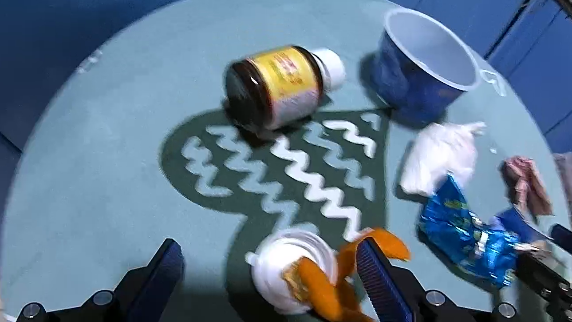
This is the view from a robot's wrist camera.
Operator: To move the view from the blue cup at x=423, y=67 over to the small brown bottle at x=273, y=89, should the camera pan right or left?
Robot: left
Operator: If the small brown bottle at x=273, y=89 were spun around to face directly toward the blue cup, which side of the picture would it be facing, right or left?
Robot: right
